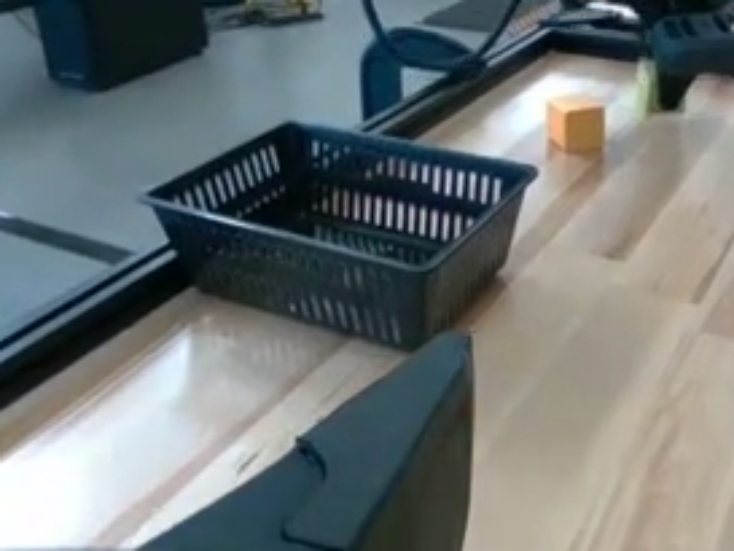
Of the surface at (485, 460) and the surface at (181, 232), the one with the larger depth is the surface at (181, 232).
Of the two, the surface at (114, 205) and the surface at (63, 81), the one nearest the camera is the surface at (114, 205).
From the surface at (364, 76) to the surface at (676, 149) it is 10.7 inches.
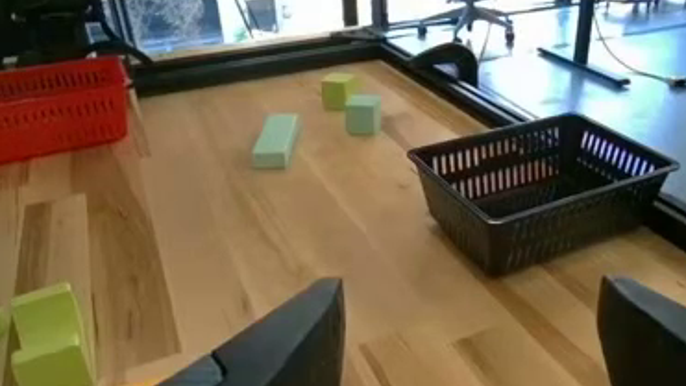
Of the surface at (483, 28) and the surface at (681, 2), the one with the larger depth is the surface at (681, 2).
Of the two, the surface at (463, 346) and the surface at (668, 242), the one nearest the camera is the surface at (463, 346).
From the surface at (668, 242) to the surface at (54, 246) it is 17.2 inches.
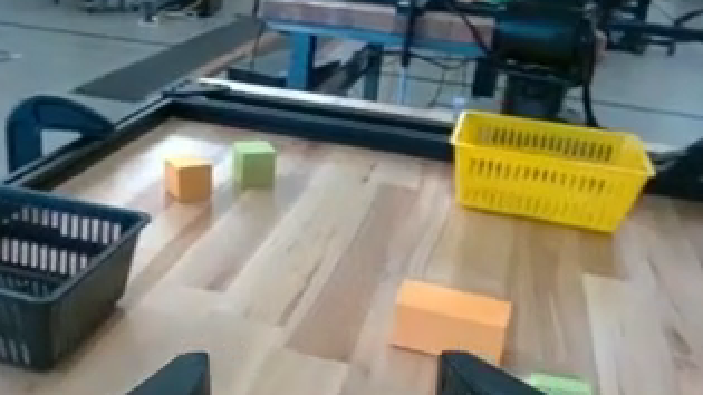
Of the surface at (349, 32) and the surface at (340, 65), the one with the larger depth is the surface at (340, 65).
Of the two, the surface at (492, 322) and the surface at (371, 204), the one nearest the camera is the surface at (492, 322).
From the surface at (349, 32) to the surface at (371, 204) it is 53.4 inches.
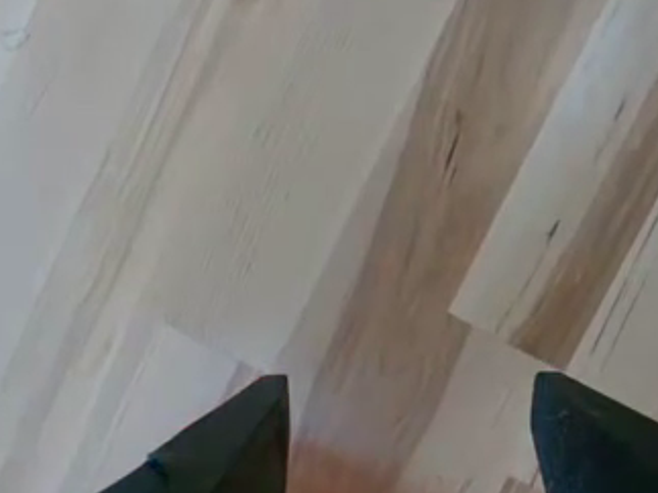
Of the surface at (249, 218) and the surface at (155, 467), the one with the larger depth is the surface at (249, 218).
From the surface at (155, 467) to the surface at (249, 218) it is 6.4 inches.
